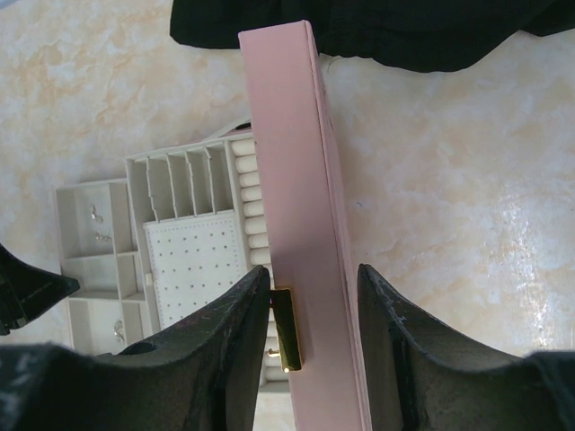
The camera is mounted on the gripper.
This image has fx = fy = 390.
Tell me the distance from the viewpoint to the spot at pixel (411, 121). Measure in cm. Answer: 36 cm
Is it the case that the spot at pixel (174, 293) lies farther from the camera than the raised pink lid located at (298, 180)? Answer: yes
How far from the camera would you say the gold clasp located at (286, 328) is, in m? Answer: 0.15 m
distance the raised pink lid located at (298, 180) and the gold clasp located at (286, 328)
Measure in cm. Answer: 6 cm
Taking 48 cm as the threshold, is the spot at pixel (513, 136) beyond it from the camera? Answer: no
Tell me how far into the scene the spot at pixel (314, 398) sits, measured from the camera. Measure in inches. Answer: 6 in
